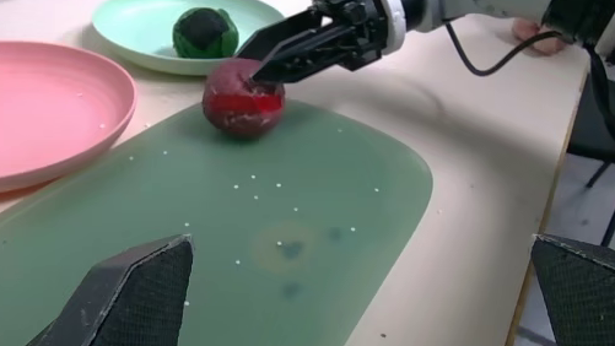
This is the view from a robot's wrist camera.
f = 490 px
Query: Would you mind estimating how wide the ball at (242, 101) is? Give it in inches. Round it. Just the number.
Result: 2
Query: Estimate the camera's range to the ball at (242, 101). Give it in inches. Round it. Just the number.
Result: 13
